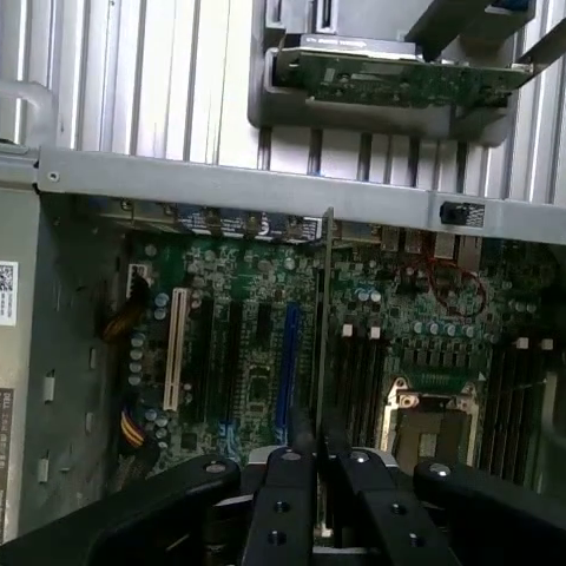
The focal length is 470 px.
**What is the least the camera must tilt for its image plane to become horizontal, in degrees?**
8 degrees

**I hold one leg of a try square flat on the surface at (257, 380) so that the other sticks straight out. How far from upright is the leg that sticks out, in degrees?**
2 degrees

